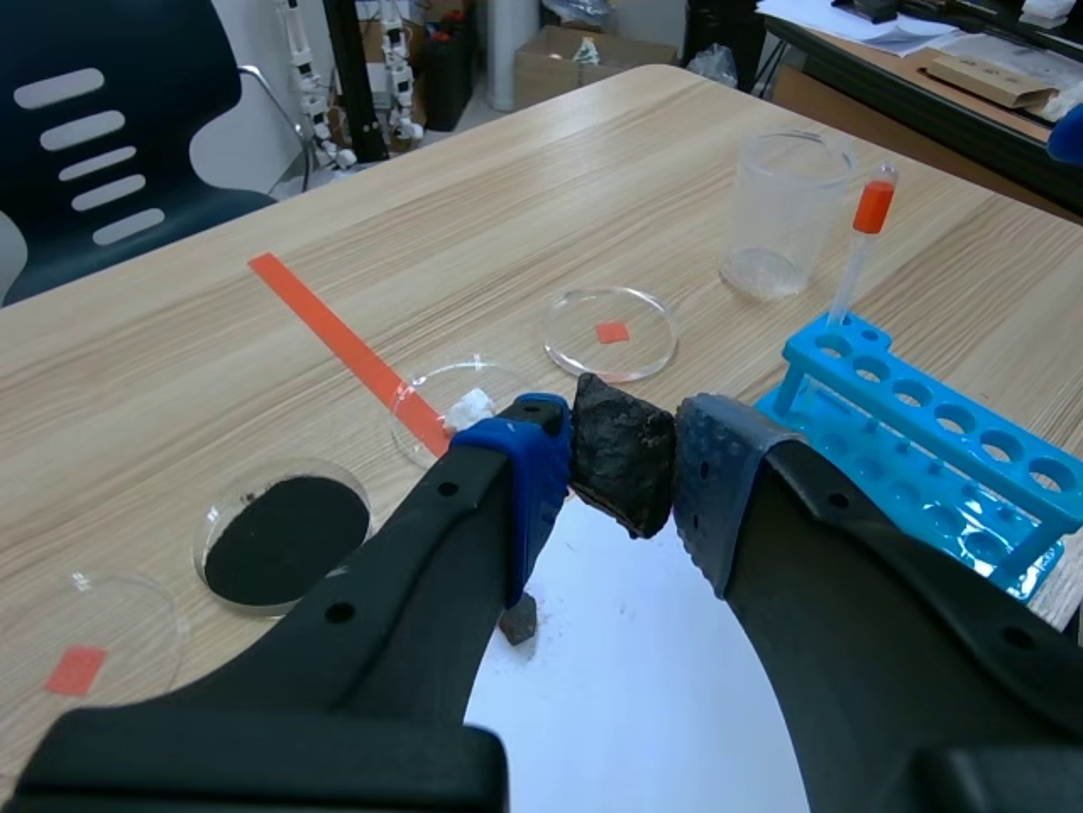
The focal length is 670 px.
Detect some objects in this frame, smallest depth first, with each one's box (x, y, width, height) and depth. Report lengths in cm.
1. white paper sheet: [467, 500, 342, 313], 29.4 cm
2. clear petri dish: [0, 572, 186, 205], 30.5 cm
3. clear petri dish: [193, 459, 181, 159], 34.1 cm
4. blue test tube rack: [756, 313, 327, 288], 36.5 cm
5. white chunk: [443, 388, 53, 44], 39.5 cm
6. orange tape strip: [249, 254, 199, 203], 40.1 cm
7. clear petri dish: [389, 356, 141, 113], 41.5 cm
8. clear plastic cup: [721, 130, 135, 168], 42.1 cm
9. clear petri dish: [543, 288, 134, 95], 45.0 cm
10. cardboard box: [927, 56, 129, 52], 84.7 cm
11. dark blue chair: [0, 0, 274, 305], 88.7 cm
12. cardboard box: [359, 20, 66, 88], 182.7 cm
13. cardboard box: [514, 27, 163, 83], 201.6 cm

